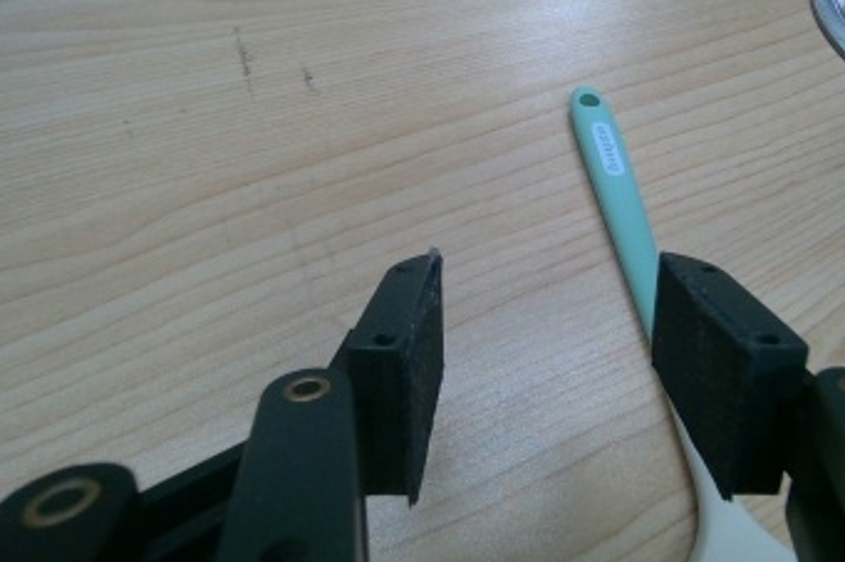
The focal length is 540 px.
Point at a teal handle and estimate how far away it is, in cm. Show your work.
Position in the image: (595, 132)
Endpoints: (605, 216), (642, 203)
Size in the image = √((642 - 605)² + (216 - 203)²) = 39 px
Real size ≈ 1.3 cm
Depth = focal length · real size / size in the image = 540 · 1.3 / 39 = 18.0 cm
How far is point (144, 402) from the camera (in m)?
0.141
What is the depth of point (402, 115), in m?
0.196
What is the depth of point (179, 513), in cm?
6.2
